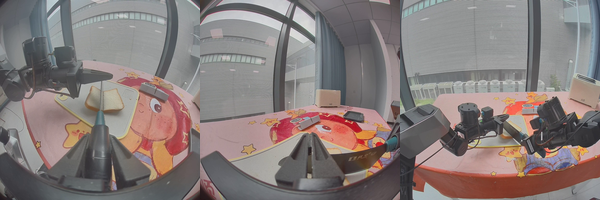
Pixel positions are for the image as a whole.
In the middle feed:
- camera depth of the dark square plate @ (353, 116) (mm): 326
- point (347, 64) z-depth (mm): 2067
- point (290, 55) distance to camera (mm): 846
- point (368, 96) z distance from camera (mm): 1631
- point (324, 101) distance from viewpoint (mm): 561
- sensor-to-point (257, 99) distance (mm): 681
